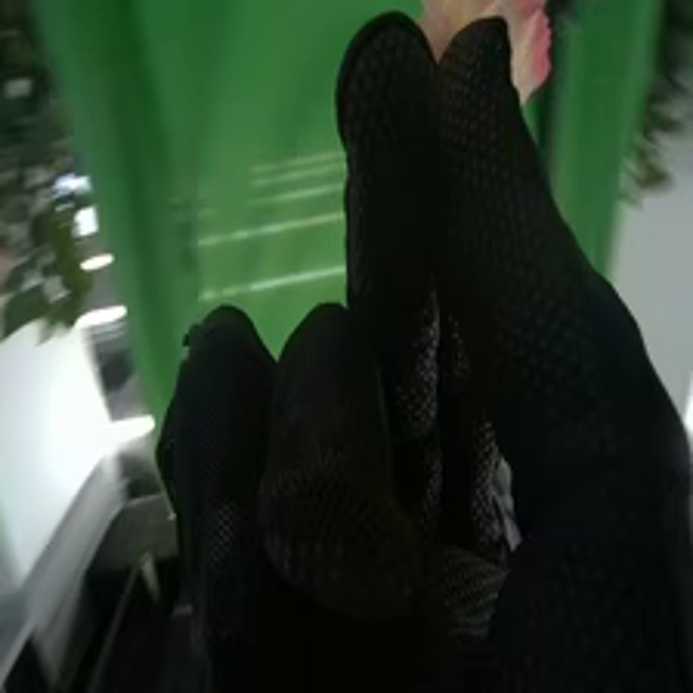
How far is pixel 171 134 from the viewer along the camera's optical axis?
1208 mm

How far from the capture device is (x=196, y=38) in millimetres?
1140

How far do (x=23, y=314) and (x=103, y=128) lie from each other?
5.510ft

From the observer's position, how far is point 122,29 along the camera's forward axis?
1096 mm

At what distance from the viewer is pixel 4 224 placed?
6.831ft

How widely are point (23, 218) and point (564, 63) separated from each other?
9.225 ft

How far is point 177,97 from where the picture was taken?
1182 mm

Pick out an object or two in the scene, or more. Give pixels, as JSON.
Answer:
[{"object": "flower", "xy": [533, 47]}, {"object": "green cloth", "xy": [233, 156]}]

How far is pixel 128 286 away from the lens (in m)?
1.241

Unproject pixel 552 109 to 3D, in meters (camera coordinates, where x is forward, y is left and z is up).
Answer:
(0.387, -0.226, 0.147)

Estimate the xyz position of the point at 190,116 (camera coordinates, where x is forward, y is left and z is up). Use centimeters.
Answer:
(120.1, 55.2, 44.3)

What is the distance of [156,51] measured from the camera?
113.9 cm

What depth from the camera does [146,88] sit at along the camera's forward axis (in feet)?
3.814
